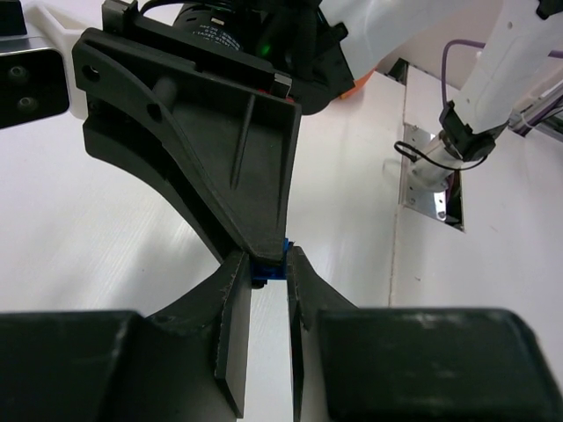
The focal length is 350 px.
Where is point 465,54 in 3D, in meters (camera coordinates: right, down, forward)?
(0.393, -0.342, 0.742)

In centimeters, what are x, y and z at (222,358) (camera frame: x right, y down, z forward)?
(-1.2, 2.9, 6.8)

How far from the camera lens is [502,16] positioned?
353 millimetres

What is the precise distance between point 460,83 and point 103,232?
0.80 meters

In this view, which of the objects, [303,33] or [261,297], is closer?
[303,33]

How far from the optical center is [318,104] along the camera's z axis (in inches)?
10.72

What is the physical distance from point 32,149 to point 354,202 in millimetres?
441

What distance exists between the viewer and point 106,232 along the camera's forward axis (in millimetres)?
401

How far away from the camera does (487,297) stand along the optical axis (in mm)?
532

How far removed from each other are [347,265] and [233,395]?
416mm

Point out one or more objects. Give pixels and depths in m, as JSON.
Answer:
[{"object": "small blue brick", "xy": [268, 268], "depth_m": 0.140}]

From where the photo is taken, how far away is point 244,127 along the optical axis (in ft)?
0.53

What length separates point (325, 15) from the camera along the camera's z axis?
249 mm

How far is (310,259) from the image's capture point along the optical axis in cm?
46.9

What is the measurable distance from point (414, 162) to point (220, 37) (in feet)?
1.63

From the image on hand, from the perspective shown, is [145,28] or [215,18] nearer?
[145,28]

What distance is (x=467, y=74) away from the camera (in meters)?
0.77
